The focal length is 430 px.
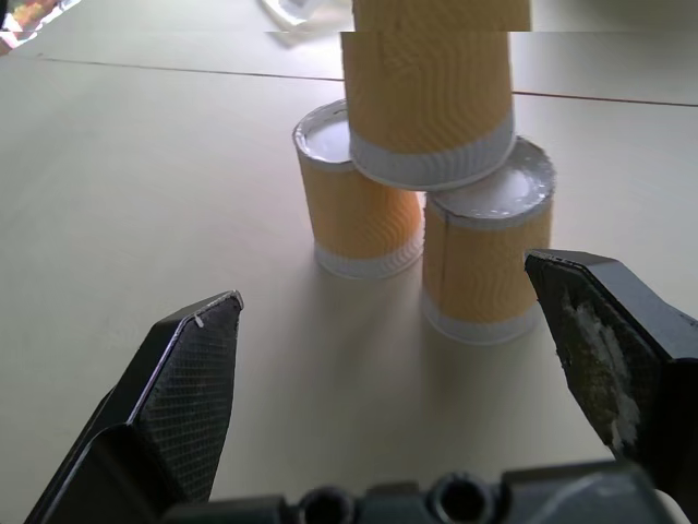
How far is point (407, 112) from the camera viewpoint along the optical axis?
0.149 metres

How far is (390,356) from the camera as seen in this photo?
0.227m

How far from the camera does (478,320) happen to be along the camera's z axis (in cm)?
20.7

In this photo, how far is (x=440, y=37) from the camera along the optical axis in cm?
13.1

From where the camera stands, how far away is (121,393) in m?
0.063

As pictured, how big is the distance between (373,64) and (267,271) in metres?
0.161

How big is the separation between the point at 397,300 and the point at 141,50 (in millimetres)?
459

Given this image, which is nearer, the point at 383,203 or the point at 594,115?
the point at 383,203

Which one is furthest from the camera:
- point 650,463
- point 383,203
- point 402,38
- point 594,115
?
point 594,115

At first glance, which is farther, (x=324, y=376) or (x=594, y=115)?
(x=594, y=115)

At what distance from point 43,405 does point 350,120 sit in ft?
0.740

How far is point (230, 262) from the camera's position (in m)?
0.283

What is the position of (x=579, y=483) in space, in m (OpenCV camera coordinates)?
(0.024, 0.022, 0.043)

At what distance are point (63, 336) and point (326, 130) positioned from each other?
20.3 centimetres

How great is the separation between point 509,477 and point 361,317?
19.6cm

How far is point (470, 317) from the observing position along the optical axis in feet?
0.677

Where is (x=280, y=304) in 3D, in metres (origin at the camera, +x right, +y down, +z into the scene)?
(-0.037, 0.026, 0.258)

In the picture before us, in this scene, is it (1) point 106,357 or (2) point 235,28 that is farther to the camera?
(2) point 235,28

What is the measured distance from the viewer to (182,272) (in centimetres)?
28.2

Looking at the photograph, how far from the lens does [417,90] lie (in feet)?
0.468

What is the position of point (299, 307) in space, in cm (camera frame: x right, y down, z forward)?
(-2.6, 2.7, 25.5)

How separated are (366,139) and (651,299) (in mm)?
120

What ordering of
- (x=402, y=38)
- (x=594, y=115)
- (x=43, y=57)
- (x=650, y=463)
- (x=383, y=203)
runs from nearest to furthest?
(x=650, y=463) → (x=402, y=38) → (x=383, y=203) → (x=594, y=115) → (x=43, y=57)
